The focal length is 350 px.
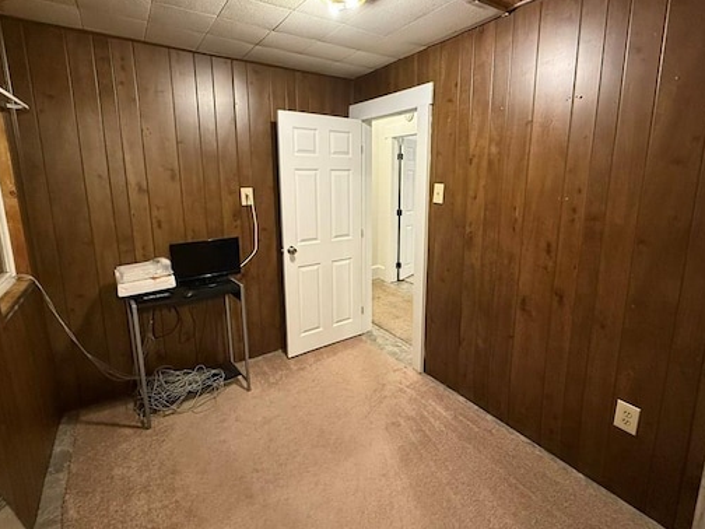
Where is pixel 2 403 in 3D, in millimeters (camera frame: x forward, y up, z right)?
(1460, -508, -1297)

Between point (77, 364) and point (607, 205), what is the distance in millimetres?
3081

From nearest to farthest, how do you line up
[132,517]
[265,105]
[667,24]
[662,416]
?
[667,24], [662,416], [132,517], [265,105]

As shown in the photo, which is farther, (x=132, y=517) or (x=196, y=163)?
(x=196, y=163)

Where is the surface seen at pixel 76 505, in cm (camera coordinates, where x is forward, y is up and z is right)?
(175, -105, -121)

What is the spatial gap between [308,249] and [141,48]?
1673 mm

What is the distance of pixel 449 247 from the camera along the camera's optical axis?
227 cm

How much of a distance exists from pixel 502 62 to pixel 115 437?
2.97 meters

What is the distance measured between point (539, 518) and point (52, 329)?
276 centimetres

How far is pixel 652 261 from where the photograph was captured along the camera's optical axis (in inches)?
53.1

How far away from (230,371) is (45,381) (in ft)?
3.26

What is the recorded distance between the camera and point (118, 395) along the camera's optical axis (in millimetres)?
2536

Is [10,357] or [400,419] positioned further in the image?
[400,419]

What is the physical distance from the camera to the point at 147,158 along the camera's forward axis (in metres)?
2.30

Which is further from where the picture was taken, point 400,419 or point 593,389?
point 400,419

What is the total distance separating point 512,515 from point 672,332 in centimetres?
102

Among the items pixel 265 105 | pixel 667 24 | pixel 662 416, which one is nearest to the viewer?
pixel 667 24

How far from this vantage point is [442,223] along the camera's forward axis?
229 cm

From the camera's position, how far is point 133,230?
2.36 meters

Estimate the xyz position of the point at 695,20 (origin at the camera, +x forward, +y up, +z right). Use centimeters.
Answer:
(110, 87, 122)

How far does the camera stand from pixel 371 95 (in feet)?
8.89

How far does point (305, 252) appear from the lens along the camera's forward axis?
111 inches

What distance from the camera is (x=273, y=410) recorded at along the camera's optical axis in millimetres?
2326
